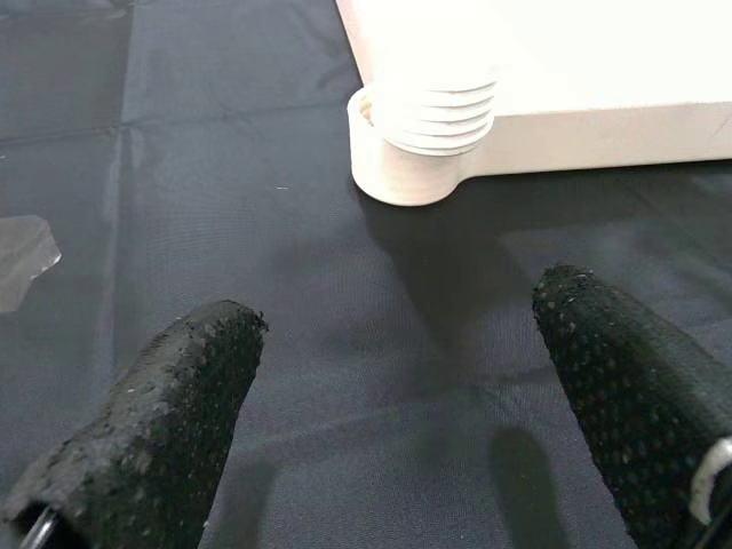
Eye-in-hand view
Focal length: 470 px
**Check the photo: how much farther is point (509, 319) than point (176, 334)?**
Estimated 12.4 centimetres.

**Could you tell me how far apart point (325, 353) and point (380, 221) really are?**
Somewhere around 7.8 centimetres.

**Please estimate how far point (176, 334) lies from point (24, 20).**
About 44.7 centimetres.

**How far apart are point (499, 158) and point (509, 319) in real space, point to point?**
It's about 9.0 centimetres.

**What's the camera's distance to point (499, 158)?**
I'd estimate 24.0 centimetres.

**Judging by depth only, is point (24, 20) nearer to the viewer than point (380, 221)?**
no

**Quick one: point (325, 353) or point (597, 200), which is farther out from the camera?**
Point (597, 200) is the more distant one.

